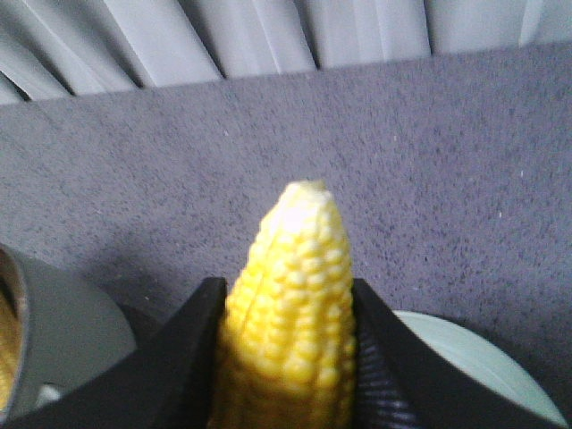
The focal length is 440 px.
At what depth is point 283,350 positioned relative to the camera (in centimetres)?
9.5

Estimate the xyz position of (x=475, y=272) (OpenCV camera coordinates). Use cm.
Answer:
(14.5, 5.4, 34.0)

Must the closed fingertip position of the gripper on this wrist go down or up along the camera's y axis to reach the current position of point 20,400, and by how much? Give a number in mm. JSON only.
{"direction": "down", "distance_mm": 77}

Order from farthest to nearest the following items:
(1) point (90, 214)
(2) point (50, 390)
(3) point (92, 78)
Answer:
(3) point (92, 78)
(1) point (90, 214)
(2) point (50, 390)

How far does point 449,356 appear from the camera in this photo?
0.29 metres

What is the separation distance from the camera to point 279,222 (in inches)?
4.04

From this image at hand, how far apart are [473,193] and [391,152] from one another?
8.7 cm

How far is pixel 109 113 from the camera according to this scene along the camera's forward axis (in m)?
0.62

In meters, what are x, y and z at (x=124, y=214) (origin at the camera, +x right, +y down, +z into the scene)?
(-0.179, 0.014, 0.499)

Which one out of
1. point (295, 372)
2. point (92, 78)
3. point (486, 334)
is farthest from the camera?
point (92, 78)

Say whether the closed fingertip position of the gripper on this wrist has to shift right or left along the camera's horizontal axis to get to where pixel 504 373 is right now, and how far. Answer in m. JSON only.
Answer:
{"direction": "right", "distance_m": 0.131}

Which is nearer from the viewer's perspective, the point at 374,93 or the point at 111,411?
the point at 111,411

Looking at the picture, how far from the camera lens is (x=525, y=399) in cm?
25.5

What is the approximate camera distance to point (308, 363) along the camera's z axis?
0.10 m

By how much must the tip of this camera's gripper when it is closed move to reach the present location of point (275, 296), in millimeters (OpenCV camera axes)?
(-2, -9, -22)

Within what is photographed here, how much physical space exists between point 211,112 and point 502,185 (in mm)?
343

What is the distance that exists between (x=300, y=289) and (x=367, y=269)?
28.1 centimetres

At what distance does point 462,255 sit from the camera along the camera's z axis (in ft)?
1.15

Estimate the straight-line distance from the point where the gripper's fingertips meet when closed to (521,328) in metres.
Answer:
0.25

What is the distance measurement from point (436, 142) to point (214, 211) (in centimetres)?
23.1

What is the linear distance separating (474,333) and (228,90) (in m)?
0.41

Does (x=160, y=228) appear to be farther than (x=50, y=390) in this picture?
Yes

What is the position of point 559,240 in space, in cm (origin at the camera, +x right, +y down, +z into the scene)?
(20.6, 3.0, 33.5)

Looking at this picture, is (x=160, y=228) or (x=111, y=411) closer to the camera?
(x=111, y=411)

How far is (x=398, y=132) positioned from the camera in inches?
17.51

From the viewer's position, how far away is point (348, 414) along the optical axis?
10.1 centimetres

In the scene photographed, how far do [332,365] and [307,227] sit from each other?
3.0 cm
